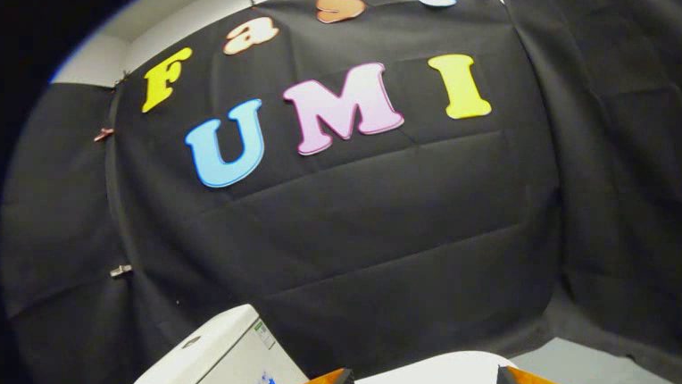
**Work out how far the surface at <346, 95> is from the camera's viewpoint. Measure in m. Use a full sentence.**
The distance between the lens and the surface at <346, 95> is 1.010 m.

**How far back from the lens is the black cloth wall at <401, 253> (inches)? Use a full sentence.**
The z-distance from the camera to the black cloth wall at <401, 253> is 35.5 in.

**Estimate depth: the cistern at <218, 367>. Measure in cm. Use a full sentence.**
From the lens, the cistern at <218, 367> is about 37.8 cm away.

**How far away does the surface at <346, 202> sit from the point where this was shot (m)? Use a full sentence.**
Seen from the camera, the surface at <346, 202> lies at a depth of 0.934 m.

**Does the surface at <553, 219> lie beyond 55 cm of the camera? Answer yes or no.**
yes

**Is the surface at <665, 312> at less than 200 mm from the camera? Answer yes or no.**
no

